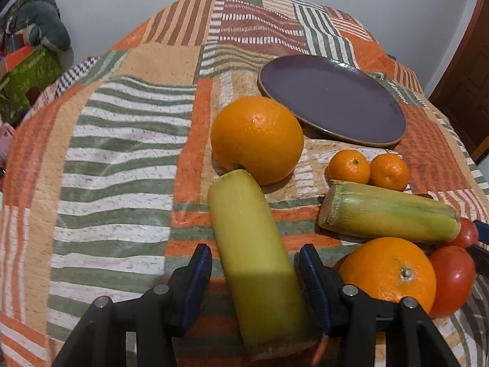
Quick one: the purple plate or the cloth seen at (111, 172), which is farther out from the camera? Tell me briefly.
The purple plate is more distant.
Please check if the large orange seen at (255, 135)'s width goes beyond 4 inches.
no
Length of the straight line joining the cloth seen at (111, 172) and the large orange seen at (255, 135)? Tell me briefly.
~5.1 inches
